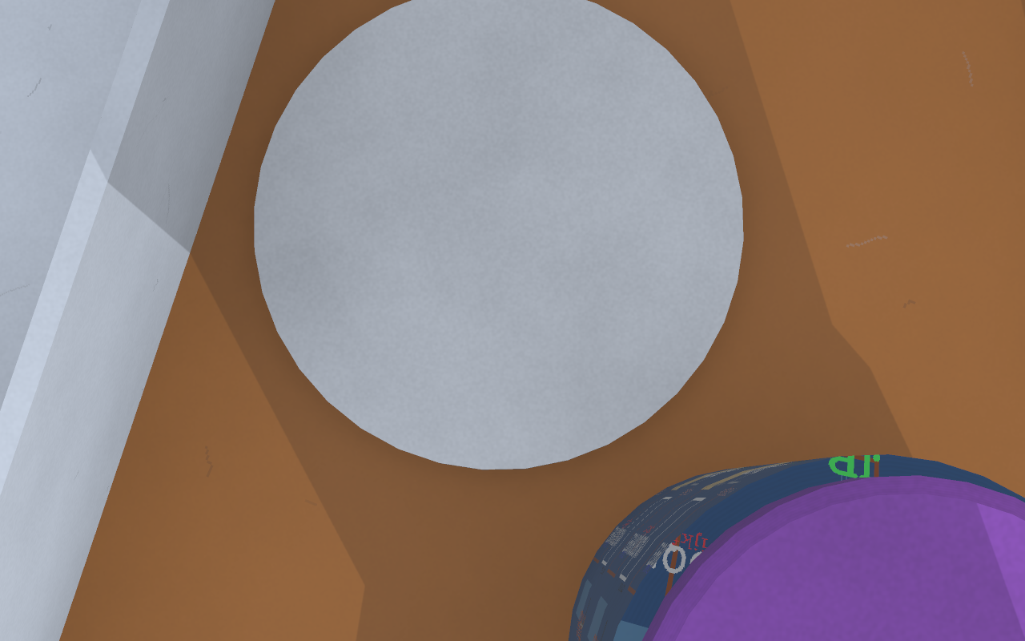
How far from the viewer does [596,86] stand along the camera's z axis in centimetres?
36.0

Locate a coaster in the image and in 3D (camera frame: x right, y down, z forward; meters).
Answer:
[498, 229], at (-0.003, -0.017, 0.358)

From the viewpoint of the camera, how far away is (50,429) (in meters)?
0.300

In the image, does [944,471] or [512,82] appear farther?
[512,82]

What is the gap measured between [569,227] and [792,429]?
0.185 feet

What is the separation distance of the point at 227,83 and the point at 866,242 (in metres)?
0.123

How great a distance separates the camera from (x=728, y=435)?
14.10 inches

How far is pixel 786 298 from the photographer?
360mm

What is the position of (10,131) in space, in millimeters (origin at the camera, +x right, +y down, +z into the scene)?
(-95, -36, 361)

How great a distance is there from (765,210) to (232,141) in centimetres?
10.3

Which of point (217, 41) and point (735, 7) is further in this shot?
point (735, 7)

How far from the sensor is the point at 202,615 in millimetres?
355

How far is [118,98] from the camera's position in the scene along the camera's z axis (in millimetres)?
288

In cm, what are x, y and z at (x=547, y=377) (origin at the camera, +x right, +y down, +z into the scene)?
(0.7, 1.1, 35.5)

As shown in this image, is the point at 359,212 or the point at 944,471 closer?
the point at 944,471

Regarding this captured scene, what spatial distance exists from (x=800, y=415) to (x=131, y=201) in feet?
0.434

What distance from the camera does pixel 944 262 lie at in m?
0.361

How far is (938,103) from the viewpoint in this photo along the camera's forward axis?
1.193 ft
